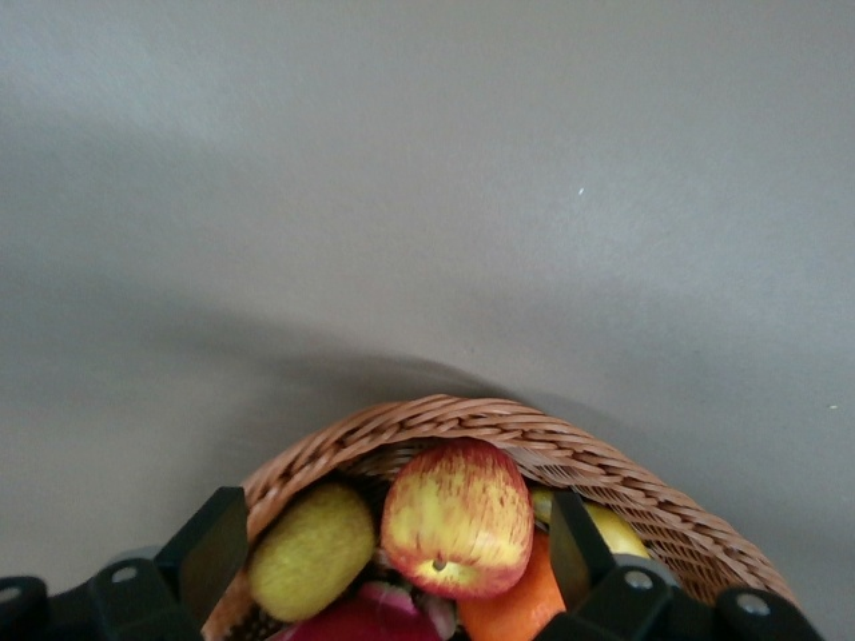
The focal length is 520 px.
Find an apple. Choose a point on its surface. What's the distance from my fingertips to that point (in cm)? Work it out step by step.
Where the fingertips would meet: pixel (399, 521), depth ≈ 16.4 cm
Apple: pixel (453, 520), depth ≈ 21.6 cm
Ahead = object depth - fingertip depth = 21.6 - 16.4 = 5.2 cm
Right of the fingertips ≈ 1.9 cm
Down from the fingertips ≈ 1.9 cm
Total distance = √(ahead² + right² + down²) = √(5.2² + 1.9² + 1.9²) = 5.9 cm
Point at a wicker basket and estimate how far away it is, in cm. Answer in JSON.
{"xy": [533, 434], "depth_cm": 23.5}
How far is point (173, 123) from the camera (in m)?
0.251
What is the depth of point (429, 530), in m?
0.217
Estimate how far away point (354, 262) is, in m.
0.270
